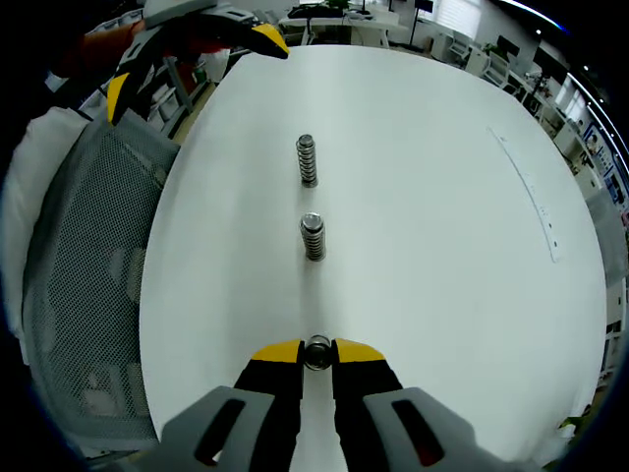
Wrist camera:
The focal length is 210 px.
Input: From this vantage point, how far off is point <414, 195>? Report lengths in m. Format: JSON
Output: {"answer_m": 0.200}
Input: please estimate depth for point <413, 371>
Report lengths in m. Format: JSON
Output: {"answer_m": 0.137}
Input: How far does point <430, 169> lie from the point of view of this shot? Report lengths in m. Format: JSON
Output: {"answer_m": 0.215}
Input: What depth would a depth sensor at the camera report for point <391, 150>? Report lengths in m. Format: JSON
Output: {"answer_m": 0.225}
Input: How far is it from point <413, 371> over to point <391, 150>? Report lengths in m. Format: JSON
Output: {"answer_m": 0.238}
